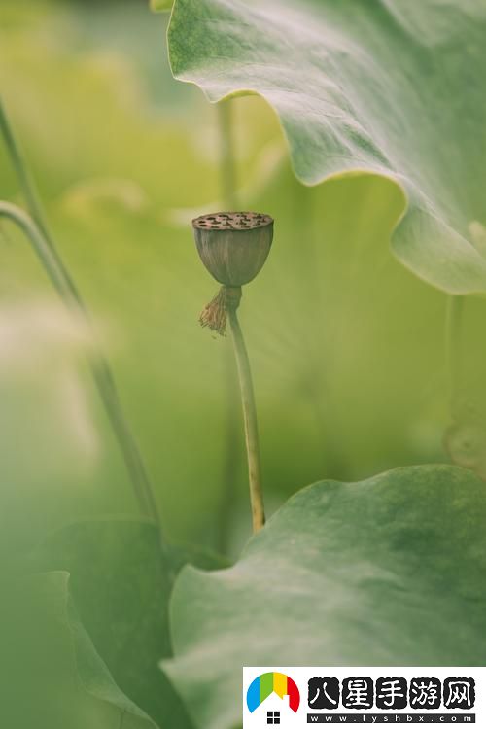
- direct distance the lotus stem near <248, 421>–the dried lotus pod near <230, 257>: 0.17m
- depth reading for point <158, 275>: 2.13m
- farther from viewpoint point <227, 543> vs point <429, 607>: Point <227, 543>
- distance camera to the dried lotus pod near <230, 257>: 1.41m
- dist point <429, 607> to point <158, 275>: 0.91m
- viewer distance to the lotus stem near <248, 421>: 1.45m
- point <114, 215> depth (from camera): 2.11m
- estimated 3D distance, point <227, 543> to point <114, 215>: 0.51m
